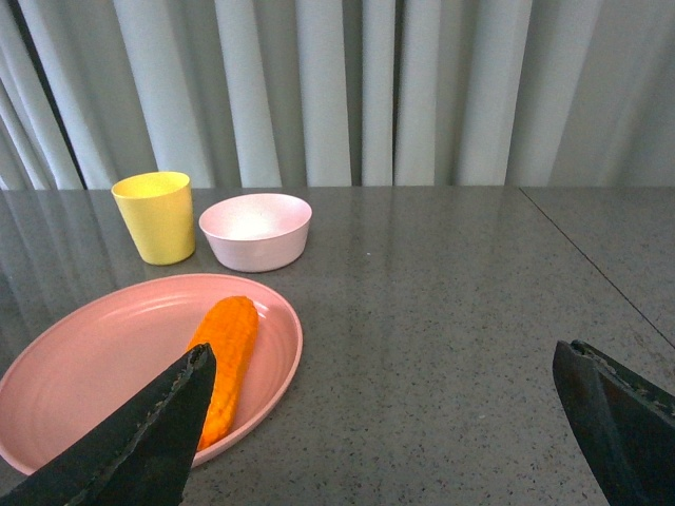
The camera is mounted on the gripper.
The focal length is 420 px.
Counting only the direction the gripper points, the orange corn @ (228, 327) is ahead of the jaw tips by 6.4 inches.
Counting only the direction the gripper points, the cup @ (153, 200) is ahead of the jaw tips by 11.8 inches.
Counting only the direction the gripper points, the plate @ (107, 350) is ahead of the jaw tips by 6.8 inches.
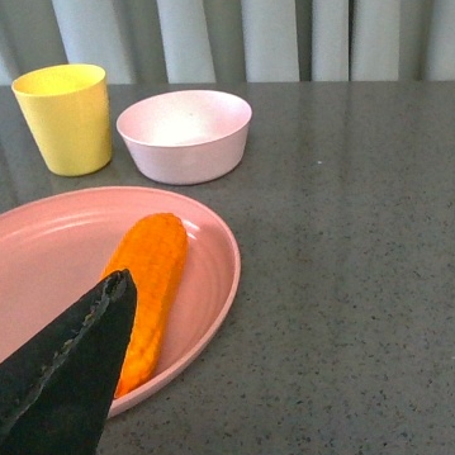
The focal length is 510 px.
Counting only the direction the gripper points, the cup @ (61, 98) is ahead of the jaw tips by 11.8 inches.
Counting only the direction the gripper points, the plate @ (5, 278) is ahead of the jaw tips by 6.8 inches.
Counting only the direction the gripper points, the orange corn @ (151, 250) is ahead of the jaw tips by 6.4 inches.
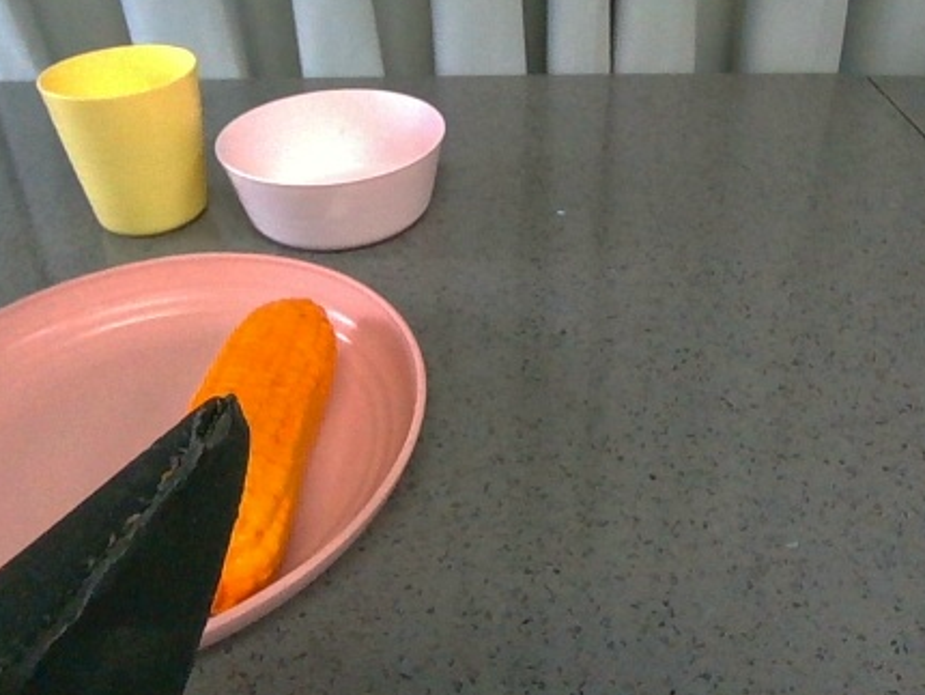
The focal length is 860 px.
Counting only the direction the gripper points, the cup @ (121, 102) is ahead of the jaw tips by 11.8 inches.
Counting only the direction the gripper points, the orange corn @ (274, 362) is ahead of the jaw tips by 6.4 inches.
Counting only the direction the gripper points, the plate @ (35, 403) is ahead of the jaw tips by 6.9 inches.
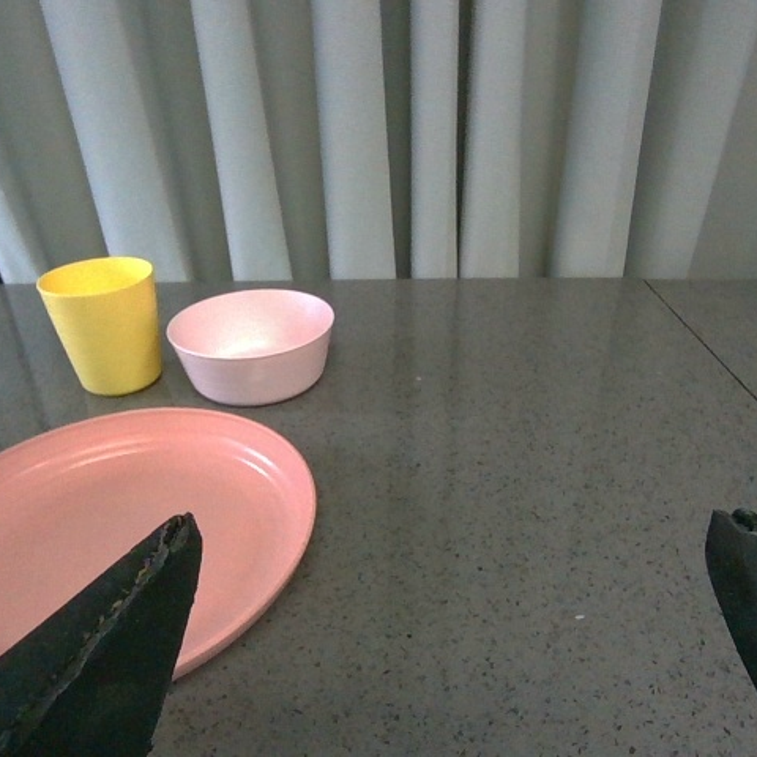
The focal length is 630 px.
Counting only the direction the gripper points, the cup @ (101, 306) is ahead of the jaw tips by 12.0 inches.
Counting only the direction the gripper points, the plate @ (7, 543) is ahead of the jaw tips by 6.3 inches.
